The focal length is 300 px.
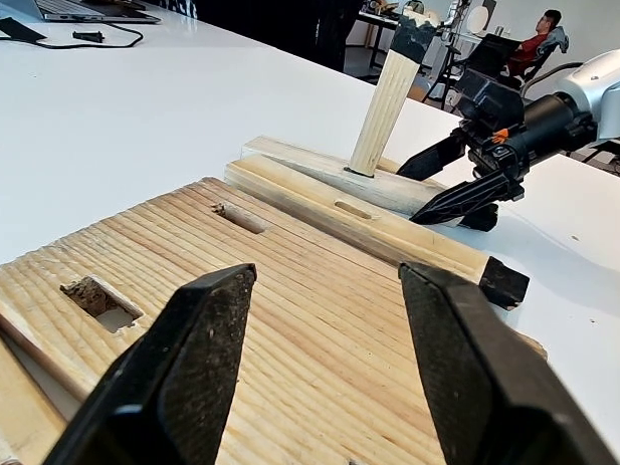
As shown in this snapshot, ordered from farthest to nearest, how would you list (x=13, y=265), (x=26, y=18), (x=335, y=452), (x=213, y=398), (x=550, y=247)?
(x=26, y=18) → (x=550, y=247) → (x=13, y=265) → (x=335, y=452) → (x=213, y=398)

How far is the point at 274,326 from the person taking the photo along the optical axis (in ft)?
0.466

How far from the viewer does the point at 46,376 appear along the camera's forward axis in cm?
11.8

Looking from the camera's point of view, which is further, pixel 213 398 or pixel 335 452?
pixel 335 452

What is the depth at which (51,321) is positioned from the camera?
0.126 meters

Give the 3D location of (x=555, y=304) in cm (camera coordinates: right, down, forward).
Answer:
(19.3, 5.7, 23.2)

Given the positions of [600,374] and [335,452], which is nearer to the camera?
[335,452]

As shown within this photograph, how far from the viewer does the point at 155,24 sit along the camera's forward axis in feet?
2.502

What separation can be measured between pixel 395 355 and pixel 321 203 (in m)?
0.131

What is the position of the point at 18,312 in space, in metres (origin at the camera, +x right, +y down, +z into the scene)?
(-0.121, 0.034, 0.127)

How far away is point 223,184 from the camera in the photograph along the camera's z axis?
236mm

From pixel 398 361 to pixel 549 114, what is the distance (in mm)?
236

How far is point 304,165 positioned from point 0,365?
0.232m

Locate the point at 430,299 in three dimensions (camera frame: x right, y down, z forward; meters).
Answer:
(0.030, 0.017, 0.073)

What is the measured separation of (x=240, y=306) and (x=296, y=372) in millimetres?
56

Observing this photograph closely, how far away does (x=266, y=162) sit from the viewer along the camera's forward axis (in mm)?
275

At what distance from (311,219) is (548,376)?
19.7 centimetres

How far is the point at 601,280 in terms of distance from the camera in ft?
0.887

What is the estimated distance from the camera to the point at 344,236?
0.230 metres

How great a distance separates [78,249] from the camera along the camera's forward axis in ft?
0.528

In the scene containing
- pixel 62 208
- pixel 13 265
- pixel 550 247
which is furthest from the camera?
pixel 550 247

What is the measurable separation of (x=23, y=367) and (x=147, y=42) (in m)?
0.663

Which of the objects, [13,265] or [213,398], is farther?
[13,265]
